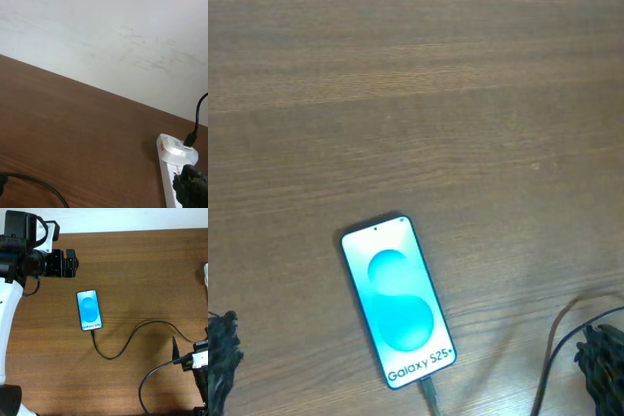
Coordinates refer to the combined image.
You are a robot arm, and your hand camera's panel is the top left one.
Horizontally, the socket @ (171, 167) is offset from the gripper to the right.
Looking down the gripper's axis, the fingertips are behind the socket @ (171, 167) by 0.196 m.
